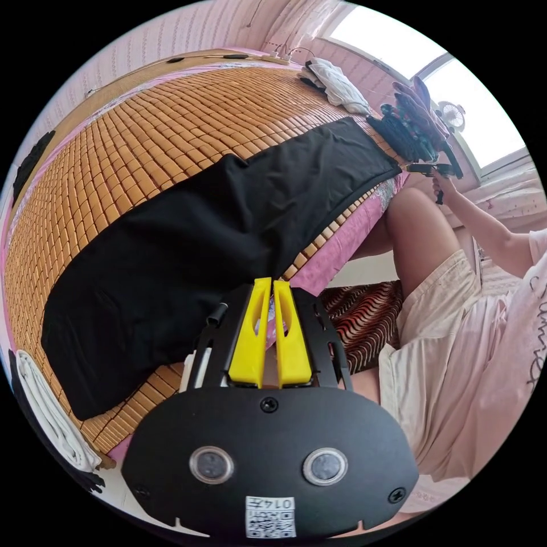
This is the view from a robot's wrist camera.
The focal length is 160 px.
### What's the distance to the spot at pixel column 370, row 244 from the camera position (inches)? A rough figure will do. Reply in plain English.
From the viewpoint of this photo, the spot at pixel column 370, row 244 is 20 inches away.

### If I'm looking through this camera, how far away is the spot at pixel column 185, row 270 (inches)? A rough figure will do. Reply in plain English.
The distance between the camera and the spot at pixel column 185, row 270 comes out to 7 inches.

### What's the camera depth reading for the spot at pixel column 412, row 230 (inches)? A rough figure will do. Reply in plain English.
The distance between the camera and the spot at pixel column 412, row 230 comes out to 12 inches.

